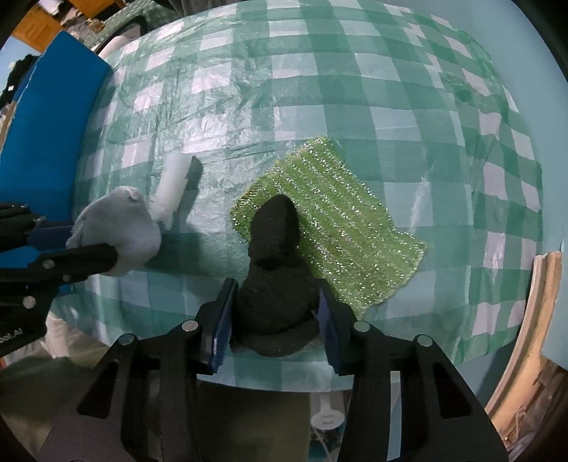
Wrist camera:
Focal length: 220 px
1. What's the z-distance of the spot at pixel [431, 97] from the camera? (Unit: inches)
4.7
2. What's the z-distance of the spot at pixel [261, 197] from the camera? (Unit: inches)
5.3
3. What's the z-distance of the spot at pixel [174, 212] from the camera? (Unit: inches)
5.7
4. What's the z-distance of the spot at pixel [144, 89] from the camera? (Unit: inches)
6.2
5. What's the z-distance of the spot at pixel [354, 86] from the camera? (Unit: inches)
5.1
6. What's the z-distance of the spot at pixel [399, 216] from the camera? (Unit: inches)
4.8
